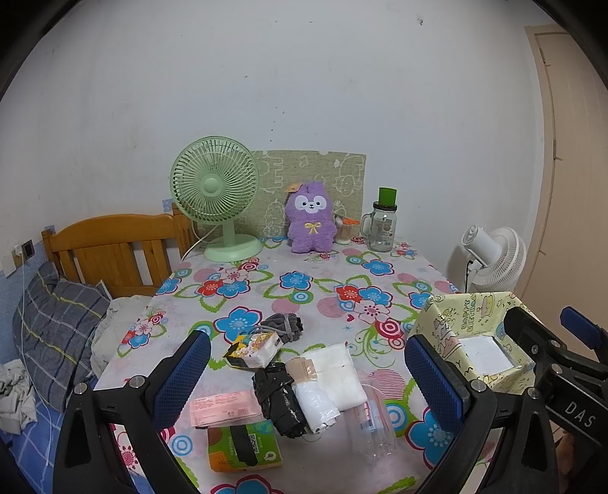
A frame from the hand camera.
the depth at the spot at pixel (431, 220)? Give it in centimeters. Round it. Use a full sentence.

The z-distance from the camera to the spot at pixel (431, 220) is 79 cm.

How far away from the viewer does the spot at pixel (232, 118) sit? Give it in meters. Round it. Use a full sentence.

The spot at pixel (232, 118) has a depth from the camera of 0.59 m.

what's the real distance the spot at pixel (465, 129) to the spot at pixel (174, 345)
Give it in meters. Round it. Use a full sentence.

The estimated distance from the spot at pixel (174, 345) to the spot at pixel (465, 129) is 1.09 m.

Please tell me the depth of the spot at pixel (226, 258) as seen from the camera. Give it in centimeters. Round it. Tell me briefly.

The spot at pixel (226, 258) sits 60 cm from the camera.

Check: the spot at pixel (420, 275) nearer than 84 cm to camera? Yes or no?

Yes.

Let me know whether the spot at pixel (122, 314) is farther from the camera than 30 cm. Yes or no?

Yes.

